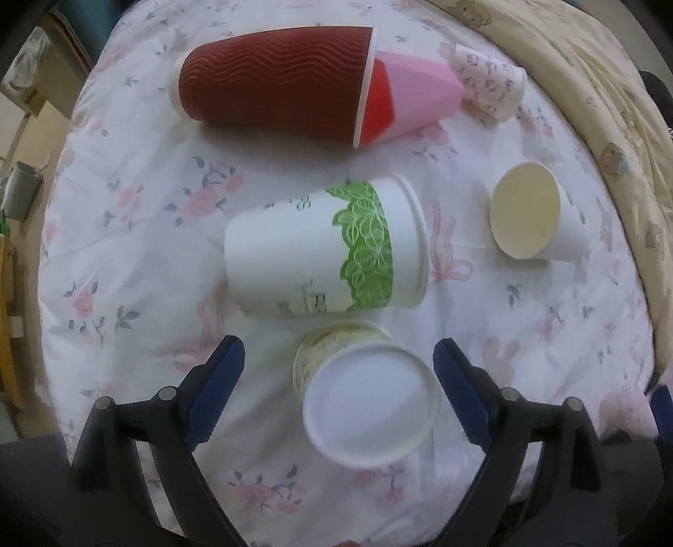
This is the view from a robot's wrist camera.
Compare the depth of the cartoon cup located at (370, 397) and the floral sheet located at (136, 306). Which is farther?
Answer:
floral sheet
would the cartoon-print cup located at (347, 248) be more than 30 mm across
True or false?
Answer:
True
